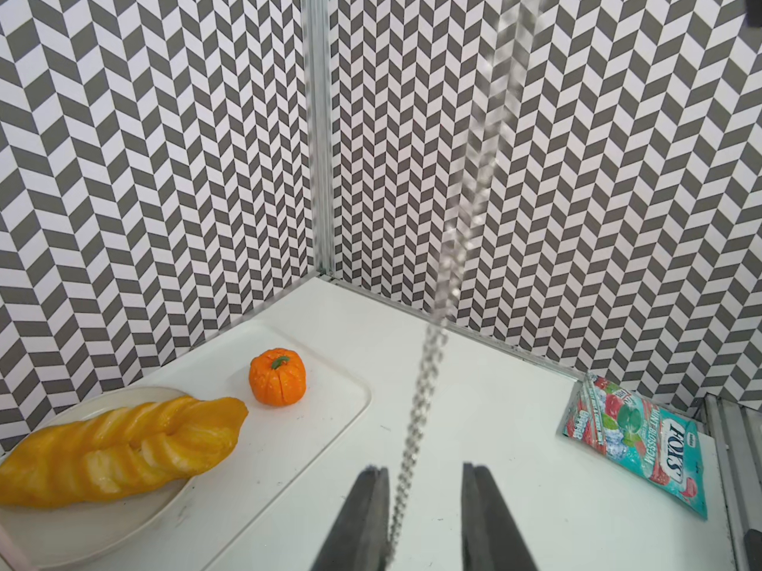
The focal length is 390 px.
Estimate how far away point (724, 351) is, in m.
0.529
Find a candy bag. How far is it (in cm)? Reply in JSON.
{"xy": [636, 446], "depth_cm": 49.1}
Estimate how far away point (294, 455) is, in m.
0.462
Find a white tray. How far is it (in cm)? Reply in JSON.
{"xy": [338, 427], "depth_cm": 49.9}
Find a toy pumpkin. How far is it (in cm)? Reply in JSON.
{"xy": [275, 376], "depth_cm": 50.0}
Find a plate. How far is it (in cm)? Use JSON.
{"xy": [120, 529], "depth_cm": 38.5}
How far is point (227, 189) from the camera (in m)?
0.613
